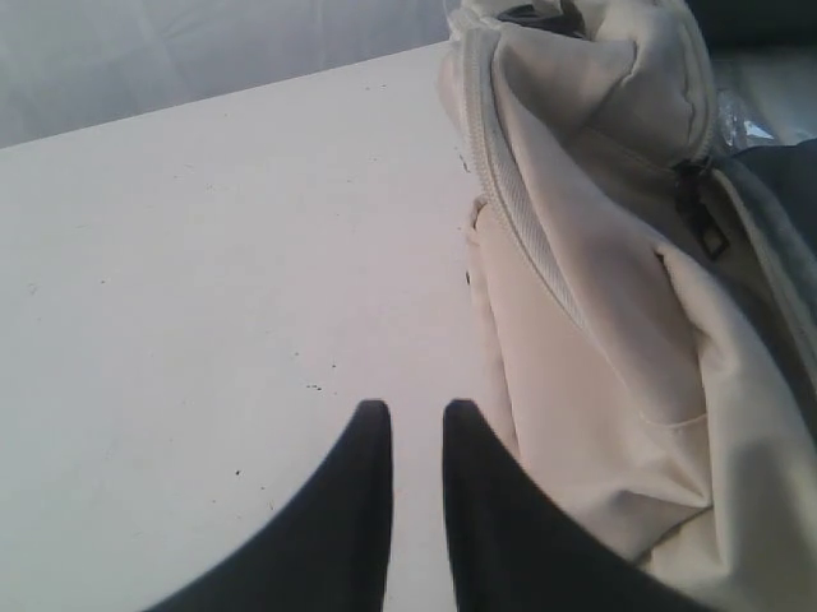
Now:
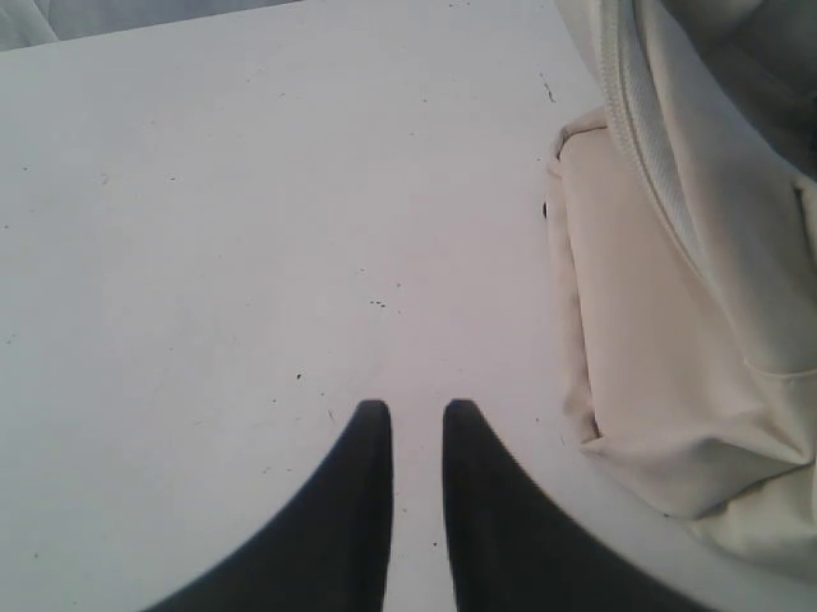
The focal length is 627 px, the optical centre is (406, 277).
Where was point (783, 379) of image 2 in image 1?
[672, 428]
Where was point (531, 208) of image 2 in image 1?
[457, 276]
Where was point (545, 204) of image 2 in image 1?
[468, 272]
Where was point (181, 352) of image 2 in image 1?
[118, 461]
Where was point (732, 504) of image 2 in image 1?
[654, 551]
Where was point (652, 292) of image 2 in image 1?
[566, 350]
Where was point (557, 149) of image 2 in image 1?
[472, 219]
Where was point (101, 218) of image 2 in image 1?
[31, 330]
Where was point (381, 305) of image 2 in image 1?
[317, 388]
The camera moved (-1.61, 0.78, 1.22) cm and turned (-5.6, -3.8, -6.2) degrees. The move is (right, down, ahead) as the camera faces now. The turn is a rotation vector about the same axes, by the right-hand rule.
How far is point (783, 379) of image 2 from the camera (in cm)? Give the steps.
Same point in image 1: (672, 428)
Lens distortion: small
Corrected for the turn = (672, 428) rotated by (5.6, 3.8, 6.2) degrees = (701, 398)
Disparity in x = 701 - 783 = -82 px
Pixels from centre = 701 - 406 = 295 px
Depth = (focal length * move right - pixels from centre * move ahead) / disparity = (627 * (-1.61) - 295 * 1.22) / (-82) = (-1009.47 - 359.9) / (-82) = -1369.37 / (-82) = 16.7 cm
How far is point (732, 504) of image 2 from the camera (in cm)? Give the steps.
Same point in image 1: (654, 551)
Lens distortion: small
Corrected for the turn = (654, 551) rotated by (5.6, 3.8, 6.2) degrees = (665, 514)
Disparity in x = 665 - 732 = -67 px
Pixels from centre = 665 - 406 = 259 px
Depth = (focal length * move right - pixels from centre * move ahead) / disparity = (627 * (-1.61) - 259 * 1.22) / (-67) = (-1009.47 - 315.98) / (-67) = -1325.45 / (-67) = 19.8 cm
